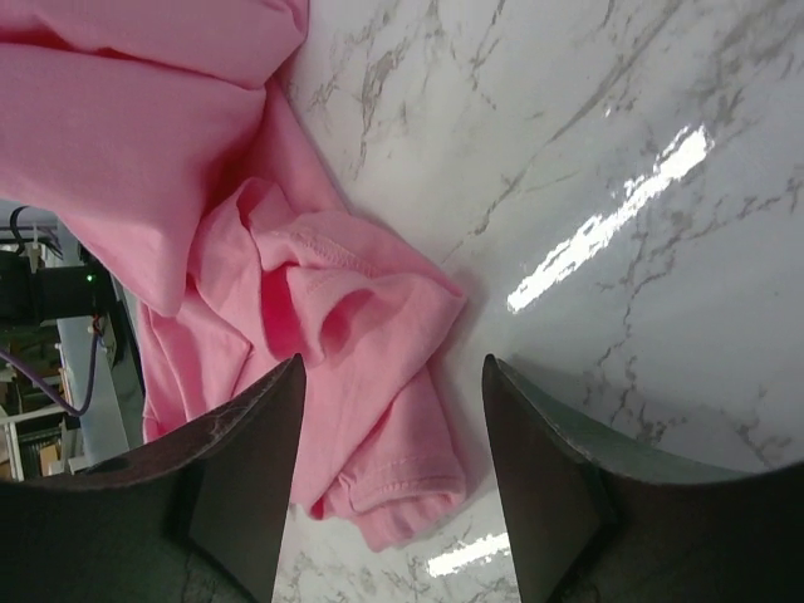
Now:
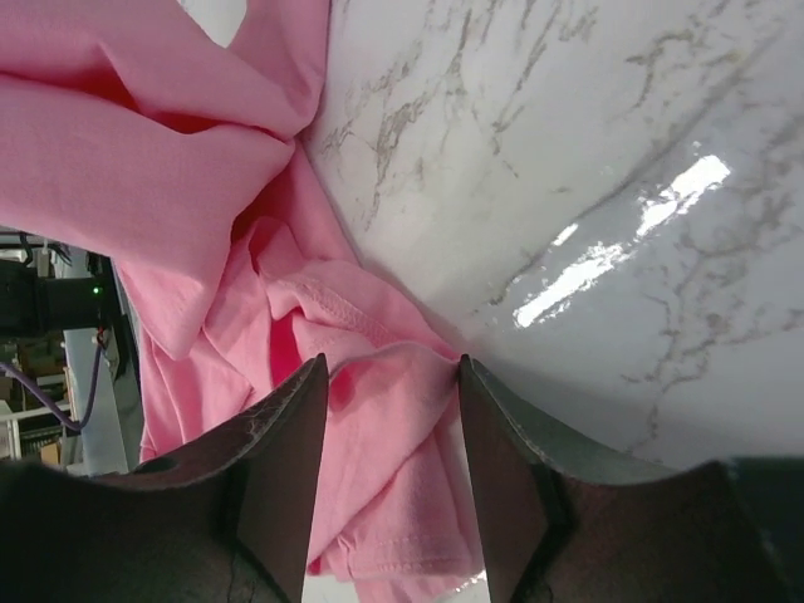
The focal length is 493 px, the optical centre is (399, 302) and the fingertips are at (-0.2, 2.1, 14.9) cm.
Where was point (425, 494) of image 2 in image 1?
[420, 418]
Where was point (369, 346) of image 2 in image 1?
[364, 280]
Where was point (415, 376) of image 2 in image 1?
[409, 307]
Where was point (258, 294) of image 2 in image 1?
[247, 248]
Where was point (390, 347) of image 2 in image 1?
[383, 280]
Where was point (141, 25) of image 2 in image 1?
out of view
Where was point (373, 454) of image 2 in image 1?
[370, 390]
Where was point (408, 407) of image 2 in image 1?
[404, 338]
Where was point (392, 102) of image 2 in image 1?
[375, 51]
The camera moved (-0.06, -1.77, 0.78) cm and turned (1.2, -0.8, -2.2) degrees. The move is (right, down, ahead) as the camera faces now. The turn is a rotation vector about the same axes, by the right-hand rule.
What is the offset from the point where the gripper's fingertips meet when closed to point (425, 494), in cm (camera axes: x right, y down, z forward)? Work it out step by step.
Same point in image 1: (420, 418)
Lens distortion: small
With the camera's turn undone = (420, 418) rotated by (-1.2, 0.8, 2.2) degrees = (422, 430)
Parallax in y = 430 - 494 = -64 px
Pixels from centre = 430 - 302 = 128 px
Depth = (focal length · move down - pixels from centre · move ahead) / parallax = (493 · (-1.77) - 128 · 0.78) / (-64) = (-872.61 - 99.84) / (-64) = -972.45 / (-64) = 15.2 cm
Right of the camera = (x - centre x) · depth / focal length = (425 - 399) · 15.2 / 493 = 0.8 cm
Down from the camera = (y - centre y) · depth / focal length = (494 - 302) · 15.2 / 493 = 5.9 cm
Offset = (right, down, depth) - fingertips = (0.8, 5.9, 15.2) - (-0.2, 2.1, 14.9) = (1.0, 3.8, 0.3) cm
Between the fingers? no
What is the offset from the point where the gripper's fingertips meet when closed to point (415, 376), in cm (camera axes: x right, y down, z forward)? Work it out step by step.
Same point in image 1: (409, 307)
Lens distortion: small
With the camera's turn undone = (409, 307) rotated by (-1.2, 0.8, 2.2) degrees = (415, 318)
Parallax in y = 318 - 376 = -58 px
Pixels from centre = 318 - 302 = 16 px
Depth = (focal length · move down - pixels from centre · move ahead) / parallax = (493 · (-1.77) - 16 · 0.78) / (-58) = (-872.61 - 12.48) / (-58) = -885.09 / (-58) = 15.3 cm
Right of the camera = (x - centre x) · depth / focal length = (415 - 399) · 15.3 / 493 = 0.5 cm
Down from the camera = (y - centre y) · depth / focal length = (376 - 302) · 15.3 / 493 = 2.3 cm
Offset = (right, down, depth) - fingertips = (0.5, 2.3, 15.3) - (-0.2, 2.1, 14.9) = (0.7, 0.2, 0.4) cm
Between the fingers? yes
